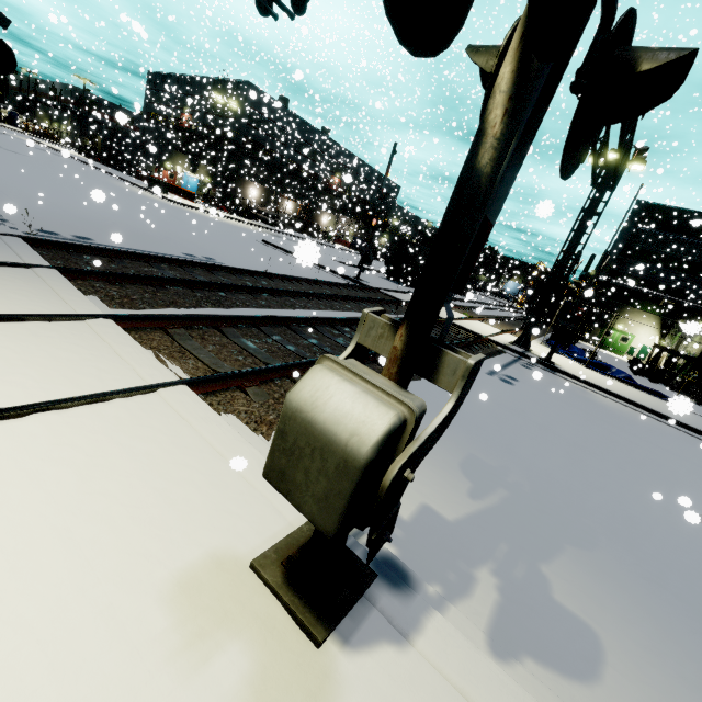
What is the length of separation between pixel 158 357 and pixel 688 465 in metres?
12.7

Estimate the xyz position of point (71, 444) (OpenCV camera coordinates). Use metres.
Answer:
(-2.34, 0.79, 2.94)

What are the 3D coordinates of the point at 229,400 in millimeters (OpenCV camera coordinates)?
(-1615, 665, 4676)

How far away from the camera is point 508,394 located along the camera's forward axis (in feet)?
32.3

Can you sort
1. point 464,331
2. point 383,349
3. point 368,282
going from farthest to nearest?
point 368,282, point 464,331, point 383,349

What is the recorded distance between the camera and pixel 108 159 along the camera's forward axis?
47031 millimetres

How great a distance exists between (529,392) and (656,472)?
3.55m

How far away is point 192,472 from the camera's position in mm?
3102

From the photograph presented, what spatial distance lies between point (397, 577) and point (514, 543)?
6.73 ft

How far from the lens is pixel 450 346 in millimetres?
2082

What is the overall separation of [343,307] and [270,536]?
35.8 feet

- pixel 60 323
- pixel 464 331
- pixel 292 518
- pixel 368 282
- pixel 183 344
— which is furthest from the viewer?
pixel 368 282

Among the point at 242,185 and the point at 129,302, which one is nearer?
the point at 129,302

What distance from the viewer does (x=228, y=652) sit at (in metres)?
1.99

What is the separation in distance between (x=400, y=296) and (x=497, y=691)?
1922cm

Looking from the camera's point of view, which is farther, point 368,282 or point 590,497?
point 368,282

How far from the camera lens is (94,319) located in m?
5.11

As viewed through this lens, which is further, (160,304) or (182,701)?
(160,304)

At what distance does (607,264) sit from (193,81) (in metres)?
57.4

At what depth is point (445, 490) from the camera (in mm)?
4570

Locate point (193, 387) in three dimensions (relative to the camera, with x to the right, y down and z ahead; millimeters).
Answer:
(-1981, 463, 4418)

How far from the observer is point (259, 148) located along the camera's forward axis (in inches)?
1857

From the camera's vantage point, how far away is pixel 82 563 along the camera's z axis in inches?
84.9
